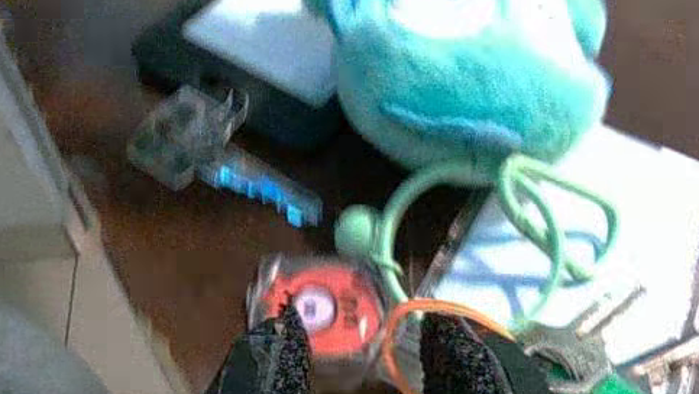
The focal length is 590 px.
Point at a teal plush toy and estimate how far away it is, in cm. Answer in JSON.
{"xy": [468, 35], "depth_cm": 12.9}
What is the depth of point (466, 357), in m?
0.089
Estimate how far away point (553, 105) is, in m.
0.129
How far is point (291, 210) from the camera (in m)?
0.156
